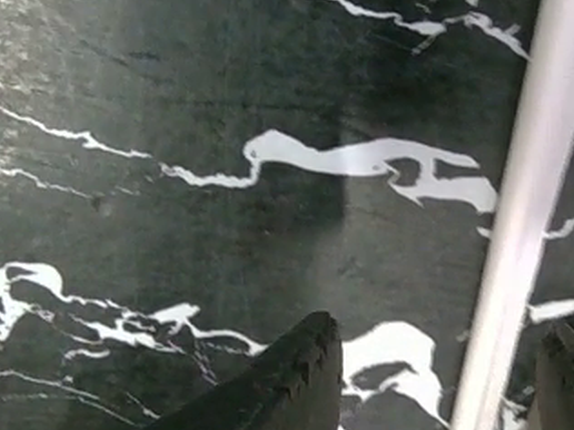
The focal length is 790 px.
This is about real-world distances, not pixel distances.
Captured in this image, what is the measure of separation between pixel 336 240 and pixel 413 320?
29 millimetres

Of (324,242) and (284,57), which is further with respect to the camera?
(324,242)

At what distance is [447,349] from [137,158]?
8.2 centimetres

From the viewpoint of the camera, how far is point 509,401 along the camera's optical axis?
19.2 cm

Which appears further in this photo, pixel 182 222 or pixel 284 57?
pixel 182 222

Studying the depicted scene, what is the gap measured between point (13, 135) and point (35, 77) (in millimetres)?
13

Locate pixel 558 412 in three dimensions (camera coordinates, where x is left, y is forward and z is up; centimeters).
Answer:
(-3.9, 10.8, -2.9)

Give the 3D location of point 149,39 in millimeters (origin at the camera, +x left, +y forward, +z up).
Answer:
(23, 147, 31)

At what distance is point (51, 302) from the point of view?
0.180 m

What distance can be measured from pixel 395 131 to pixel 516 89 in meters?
0.025

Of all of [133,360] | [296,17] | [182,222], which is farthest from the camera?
[133,360]

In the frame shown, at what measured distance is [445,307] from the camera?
176 mm

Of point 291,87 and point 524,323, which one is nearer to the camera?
point 291,87

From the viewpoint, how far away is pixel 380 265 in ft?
0.560

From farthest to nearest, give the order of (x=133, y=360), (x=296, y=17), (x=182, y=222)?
(x=133, y=360), (x=182, y=222), (x=296, y=17)

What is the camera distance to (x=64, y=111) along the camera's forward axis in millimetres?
156

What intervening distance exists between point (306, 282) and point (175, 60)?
5.5 cm

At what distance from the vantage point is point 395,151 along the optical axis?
15.6cm

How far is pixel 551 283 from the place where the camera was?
0.563 ft

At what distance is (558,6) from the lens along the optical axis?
0.136 metres

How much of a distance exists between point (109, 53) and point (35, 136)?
0.023 metres

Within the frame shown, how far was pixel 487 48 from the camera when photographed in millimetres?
143

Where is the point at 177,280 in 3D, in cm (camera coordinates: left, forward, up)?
(2.2, 17.6, -1.4)
